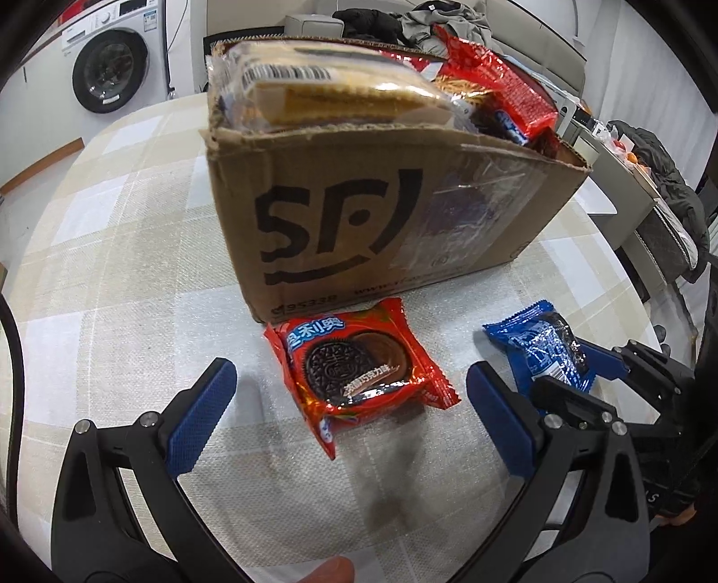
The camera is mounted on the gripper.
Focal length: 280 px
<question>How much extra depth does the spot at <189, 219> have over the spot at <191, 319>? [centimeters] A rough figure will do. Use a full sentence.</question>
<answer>Relative to the spot at <191, 319>, the spot at <189, 219> is further back by 4 centimeters.</answer>
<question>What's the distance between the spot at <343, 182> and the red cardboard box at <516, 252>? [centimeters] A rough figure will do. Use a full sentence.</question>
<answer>This image doesn't seem to have a red cardboard box in it.</answer>
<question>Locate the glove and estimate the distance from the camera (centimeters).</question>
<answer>I can't spot any glove.</answer>
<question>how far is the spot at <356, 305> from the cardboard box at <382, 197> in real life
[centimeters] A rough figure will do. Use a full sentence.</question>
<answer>The direct distance between the cardboard box at <382, 197> and the spot at <356, 305> works out to 9 centimeters.</answer>
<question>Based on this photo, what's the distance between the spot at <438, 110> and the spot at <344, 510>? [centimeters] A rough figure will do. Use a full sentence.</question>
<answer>Measured point to point, the spot at <438, 110> and the spot at <344, 510> are 19 centimeters apart.</answer>
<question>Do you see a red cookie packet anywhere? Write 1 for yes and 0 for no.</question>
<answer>1</answer>
